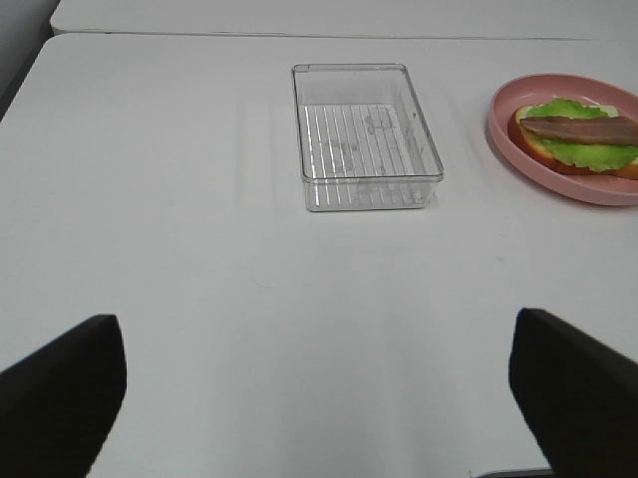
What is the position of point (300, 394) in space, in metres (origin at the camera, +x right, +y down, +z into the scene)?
(-0.012, 0.130, 0.360)

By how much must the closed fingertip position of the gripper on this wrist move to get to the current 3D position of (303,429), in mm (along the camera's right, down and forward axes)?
(-9, 116, 223)

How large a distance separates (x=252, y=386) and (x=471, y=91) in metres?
0.459

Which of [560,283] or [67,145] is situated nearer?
[560,283]

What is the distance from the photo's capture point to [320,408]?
35.4cm

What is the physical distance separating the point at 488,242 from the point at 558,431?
1.252 ft

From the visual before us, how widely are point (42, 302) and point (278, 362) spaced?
0.197 m

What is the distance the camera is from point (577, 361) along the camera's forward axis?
95mm

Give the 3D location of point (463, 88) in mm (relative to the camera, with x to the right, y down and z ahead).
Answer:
(186, -165, 632)

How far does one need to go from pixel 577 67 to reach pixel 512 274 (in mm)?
390

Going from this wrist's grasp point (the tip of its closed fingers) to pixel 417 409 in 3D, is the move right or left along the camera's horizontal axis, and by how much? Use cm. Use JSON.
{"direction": "right", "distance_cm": 7.2}

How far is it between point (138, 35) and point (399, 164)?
1.333 feet

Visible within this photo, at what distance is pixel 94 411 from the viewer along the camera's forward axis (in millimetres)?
105

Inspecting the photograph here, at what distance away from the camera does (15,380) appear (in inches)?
3.38

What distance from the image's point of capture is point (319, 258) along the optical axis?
0.443 meters

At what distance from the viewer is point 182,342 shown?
0.383 metres

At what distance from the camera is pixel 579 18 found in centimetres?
76.9

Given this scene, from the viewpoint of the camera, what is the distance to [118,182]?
490mm

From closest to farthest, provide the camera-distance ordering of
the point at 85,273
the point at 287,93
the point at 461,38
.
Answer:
the point at 85,273, the point at 287,93, the point at 461,38

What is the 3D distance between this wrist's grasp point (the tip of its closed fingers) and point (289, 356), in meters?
0.270

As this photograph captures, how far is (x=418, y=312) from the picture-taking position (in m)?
0.412

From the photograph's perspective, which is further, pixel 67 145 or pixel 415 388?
pixel 67 145

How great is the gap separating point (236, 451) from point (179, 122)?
0.361 m

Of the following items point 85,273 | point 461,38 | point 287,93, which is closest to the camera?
point 85,273

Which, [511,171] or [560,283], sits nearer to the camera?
[560,283]

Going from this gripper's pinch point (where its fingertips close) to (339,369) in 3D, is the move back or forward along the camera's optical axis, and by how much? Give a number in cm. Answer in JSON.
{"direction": "forward", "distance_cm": 25.4}

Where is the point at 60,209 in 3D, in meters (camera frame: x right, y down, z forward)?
(-0.240, -0.007, 0.463)
